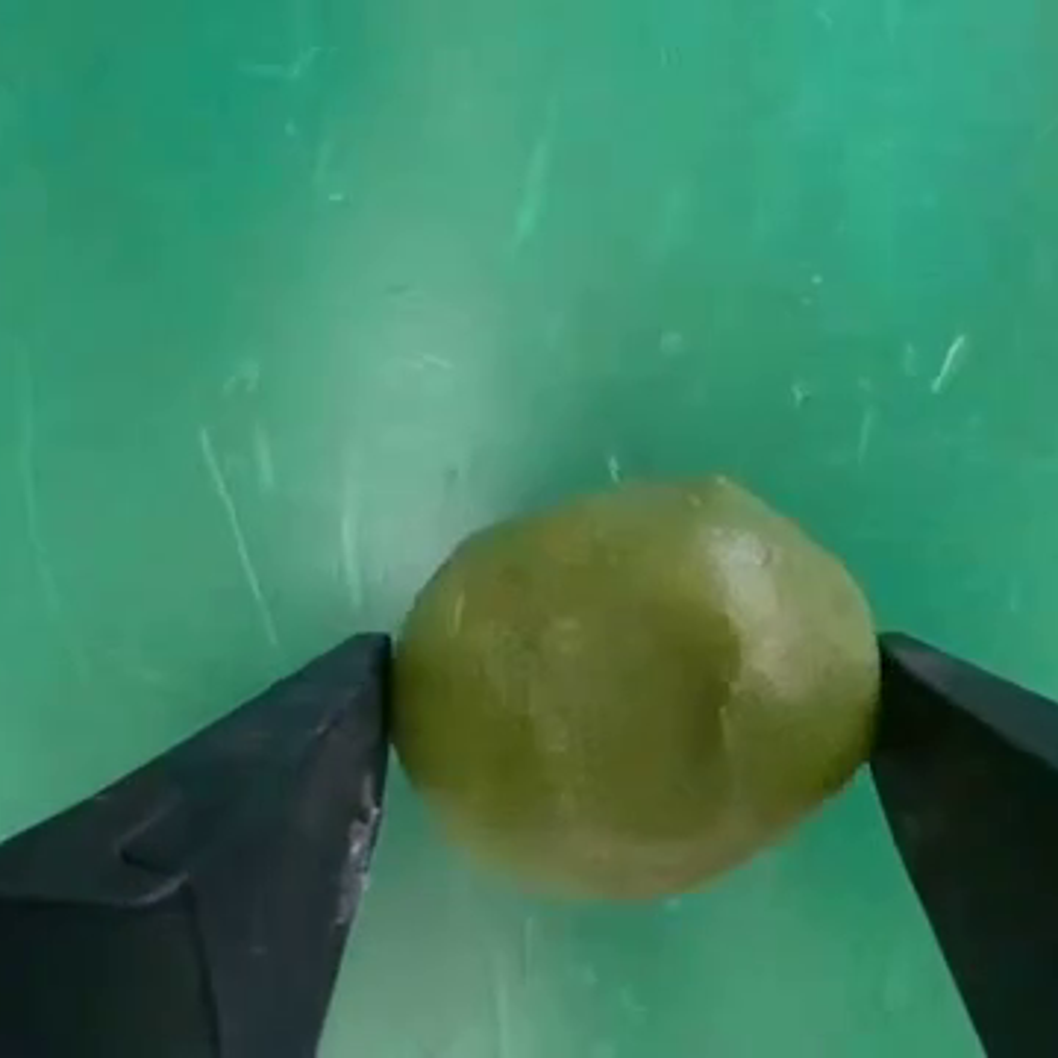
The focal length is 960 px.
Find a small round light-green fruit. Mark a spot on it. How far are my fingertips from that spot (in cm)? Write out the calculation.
Where the fingertips would meet: at (652, 695), depth ≈ 10.9 cm
Small round light-green fruit: at (636, 683), depth ≈ 9.2 cm
Forward = object depth - fingertip depth = 9.2 - 10.9 = -1.7 cm
Right of the fingertips ≈ -0.3 cm
Down from the fingertips ≈ -0.4 cm
Straight-line distance = √(forward² + right² + down²) = √((-1.7)² + (-0.3)² + (-0.4)²) = 1.8 cm
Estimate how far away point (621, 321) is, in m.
0.133
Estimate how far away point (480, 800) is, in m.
0.096
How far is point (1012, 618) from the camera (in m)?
0.131
